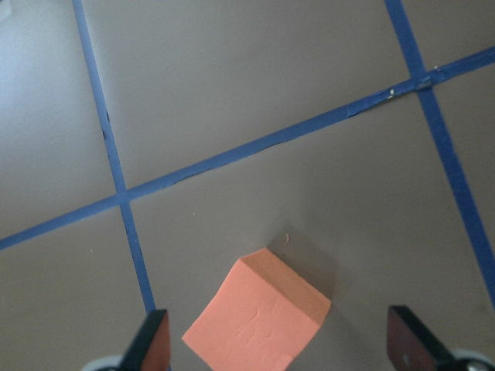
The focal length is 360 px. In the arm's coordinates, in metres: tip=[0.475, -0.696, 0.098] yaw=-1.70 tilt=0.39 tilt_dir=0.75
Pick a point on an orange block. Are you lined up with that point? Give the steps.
Orange block: pixel (265, 313)
Going straight down, the gripper lands at: (296, 298)
Offset right in the picture ≈ -0.016 m
Offset up in the picture ≈ -0.007 m
Picture right, in the arm's axes = (cos(yaw), sin(yaw)) = (cos(-1.70), sin(-1.70)) = (-0.129, -0.992)
Picture up, in the arm's axes = (-sin(yaw), cos(yaw)) = (0.992, -0.129)
Move = offset right × picture right + offset up × picture up = -0.016 × (-0.129, -0.992) + (-0.007) × (0.992, -0.129) = (-0.005, 0.017) m
New position = tip + move = (0.475, -0.696) + (-0.005, 0.017) = (0.470, -0.679) m
Length of the move = √((-0.005)² + 0.017²) = 0.018 m
Lined up (within 0.02 m)? 0.018 < 0.02, so yes
